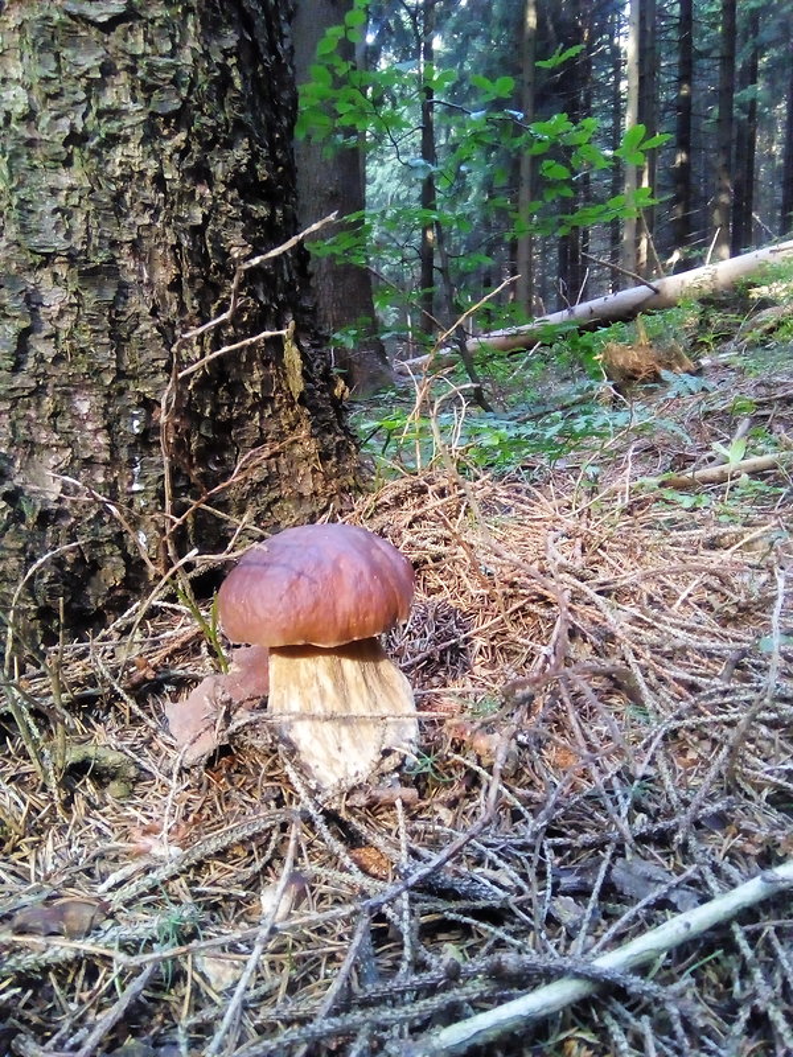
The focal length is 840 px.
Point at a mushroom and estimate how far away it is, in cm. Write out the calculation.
Pixel: (327, 644)
Endpoints: (298, 527), (361, 778)
Size in the image = √((361 - 298)² + (778 - 527)²) = 259 px
True size ≈ 12.5 cm
Depth = focal length × true size / size in the image = 840 × 12.5 / 259 = 40.5 cm
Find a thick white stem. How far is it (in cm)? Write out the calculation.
Pixel: (341, 708)
Endpoints: (271, 650), (403, 753)
Size in the image = √((403 - 271)² + (753 - 650)²) = 167 px
True size ≈ 8.3 cm
Depth = focal length × true size / size in the image = 840 × 8.3 / 167 = 41.7 cm
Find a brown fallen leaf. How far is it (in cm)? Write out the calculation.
Pixel: (213, 702)
Endpoints: (177, 747), (266, 649)
Size in the image = √((266 - 177)² + (747 - 649)²) = 132 px
True size ≈ 6.7 cm
Depth = focal length × true size / size in the image = 840 × 6.7 / 132 = 42.6 cm
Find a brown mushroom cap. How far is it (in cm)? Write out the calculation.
Pixel: (316, 588)
Endpoints: (218, 603), (413, 574)
Size in the image = √((413 - 218)² + (603 - 574)²) = 197 px
True size ≈ 9.1 cm
Depth = focal length × true size / size in the image = 840 × 9.1 / 197 = 38.8 cm
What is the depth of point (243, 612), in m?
0.393
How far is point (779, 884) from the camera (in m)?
0.313
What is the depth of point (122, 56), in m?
0.450
